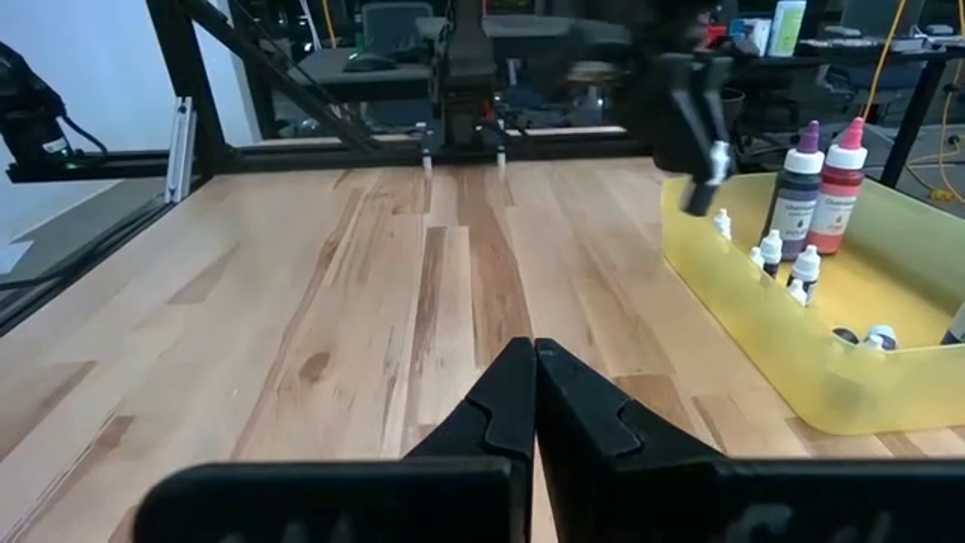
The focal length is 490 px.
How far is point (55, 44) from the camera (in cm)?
137.1
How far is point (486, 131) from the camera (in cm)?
75.3
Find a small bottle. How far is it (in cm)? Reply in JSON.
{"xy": [805, 270], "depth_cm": 36.8}
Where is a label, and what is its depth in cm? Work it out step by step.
Location: (836, 205)
Opposite edges: (826, 234), (837, 197)
Size in pixels = √((837 − 826)² + (234 − 197)²) = 39 px
Real size ≈ 3.4 cm
Distance = focal length × real size ÷ size in pixels = 490 × 3.4 ÷ 39 = 42.7 cm
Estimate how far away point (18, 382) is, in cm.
33.2
